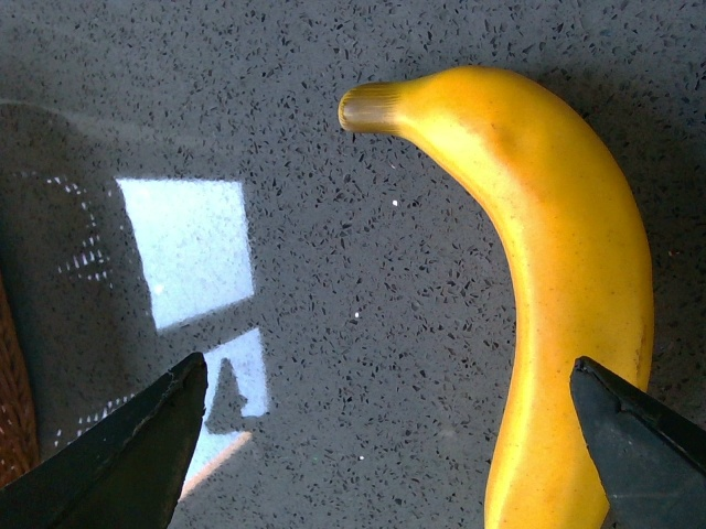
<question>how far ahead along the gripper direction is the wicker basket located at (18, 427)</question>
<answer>107 millimeters or so.</answer>
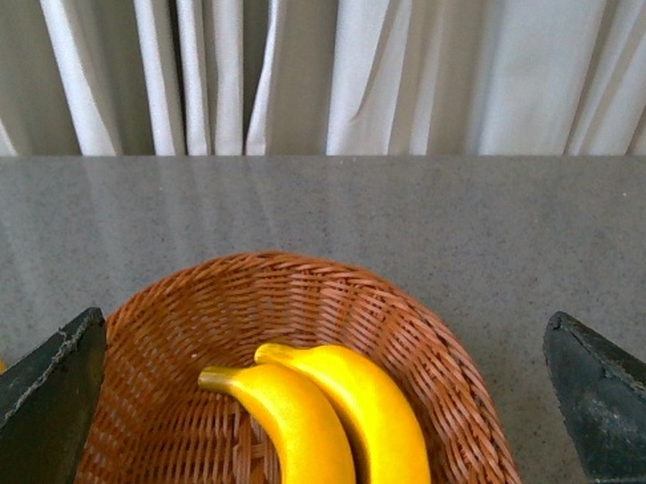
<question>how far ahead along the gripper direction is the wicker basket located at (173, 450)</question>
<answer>128 millimeters or so.</answer>
